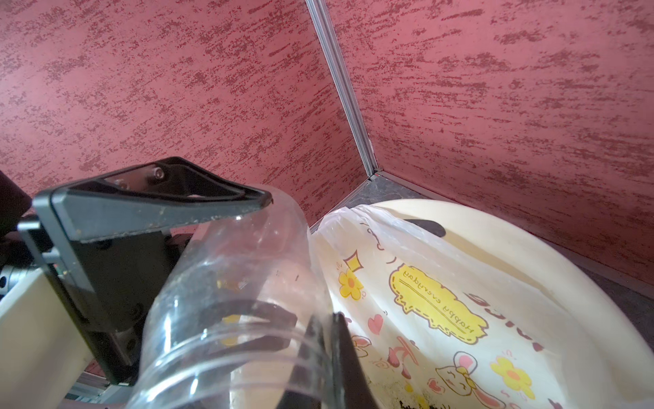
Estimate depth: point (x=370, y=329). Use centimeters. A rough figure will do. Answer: Its depth is about 28 cm.
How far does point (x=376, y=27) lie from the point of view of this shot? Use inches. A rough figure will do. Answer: I'd say 19 in.
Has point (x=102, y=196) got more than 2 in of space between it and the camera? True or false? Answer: true
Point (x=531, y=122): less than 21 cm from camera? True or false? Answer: false
